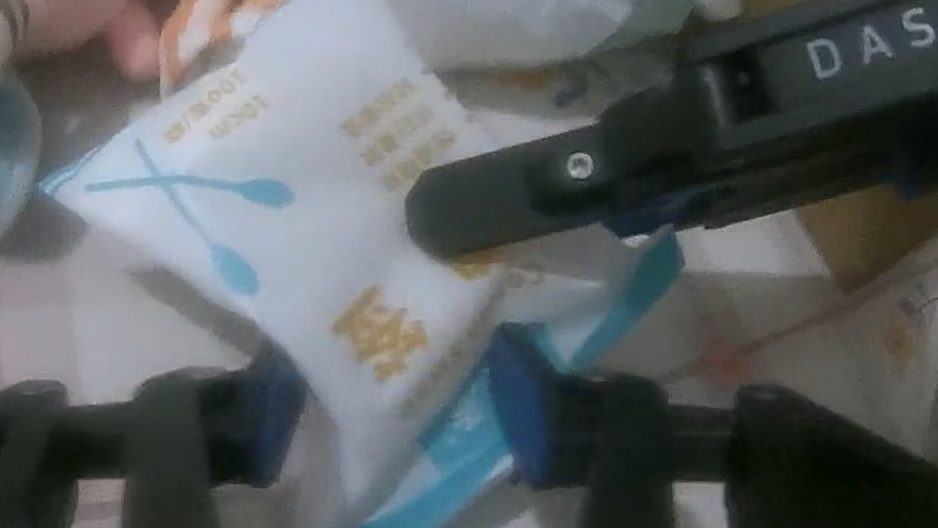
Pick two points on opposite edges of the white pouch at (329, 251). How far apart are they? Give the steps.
Physical size: about 8.5 cm
Endpoints: (200, 79), (445, 404)
Size in the image = sqrt((445 - 200)^2 + (404 - 79)^2) = 407 px
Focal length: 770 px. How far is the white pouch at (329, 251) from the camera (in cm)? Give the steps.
Depth = focal length * physical size / size in the image = 770 * 8.5 / 407 = 16.1 cm
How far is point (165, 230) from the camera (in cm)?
14.4
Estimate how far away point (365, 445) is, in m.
0.145
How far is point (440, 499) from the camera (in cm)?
15.3
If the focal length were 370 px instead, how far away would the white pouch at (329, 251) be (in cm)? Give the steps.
Depth = focal length * physical size / size in the image = 370 * 8.5 / 407 = 7.7 cm
